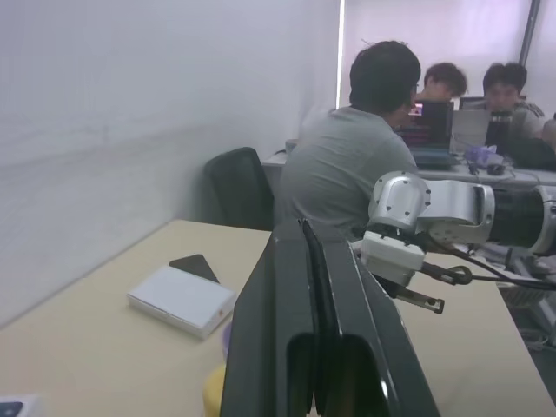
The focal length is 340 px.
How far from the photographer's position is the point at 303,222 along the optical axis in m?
0.092

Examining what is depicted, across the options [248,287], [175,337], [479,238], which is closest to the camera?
[248,287]

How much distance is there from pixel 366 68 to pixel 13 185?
3.106 feet

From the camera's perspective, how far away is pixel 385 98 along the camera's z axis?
1048 mm

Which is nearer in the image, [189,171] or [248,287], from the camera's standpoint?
[248,287]

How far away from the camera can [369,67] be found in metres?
1.042

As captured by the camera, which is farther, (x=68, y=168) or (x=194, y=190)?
(x=194, y=190)

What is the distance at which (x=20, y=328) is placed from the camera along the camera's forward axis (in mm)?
545

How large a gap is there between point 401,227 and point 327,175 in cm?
69.2

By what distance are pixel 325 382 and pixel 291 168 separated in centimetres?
105.4

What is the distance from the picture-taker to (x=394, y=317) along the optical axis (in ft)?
0.209

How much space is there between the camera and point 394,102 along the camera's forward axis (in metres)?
1.056

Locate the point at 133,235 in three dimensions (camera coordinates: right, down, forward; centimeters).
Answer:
(-32.8, 6.0, 77.6)

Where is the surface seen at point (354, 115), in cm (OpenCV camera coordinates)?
(23.2, -28.6, 103.5)

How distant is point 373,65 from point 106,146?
78.9cm

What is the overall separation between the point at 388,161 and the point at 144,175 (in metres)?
0.638

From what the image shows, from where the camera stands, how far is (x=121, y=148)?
0.725 m

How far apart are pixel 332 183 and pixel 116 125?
580 mm

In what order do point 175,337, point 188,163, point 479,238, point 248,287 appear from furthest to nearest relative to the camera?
1. point 188,163
2. point 175,337
3. point 479,238
4. point 248,287

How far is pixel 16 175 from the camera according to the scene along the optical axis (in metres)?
0.533

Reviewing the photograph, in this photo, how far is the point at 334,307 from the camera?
63 mm

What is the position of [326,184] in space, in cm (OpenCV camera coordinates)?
(14.1, -7.3, 100.7)

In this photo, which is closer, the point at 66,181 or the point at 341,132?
the point at 66,181
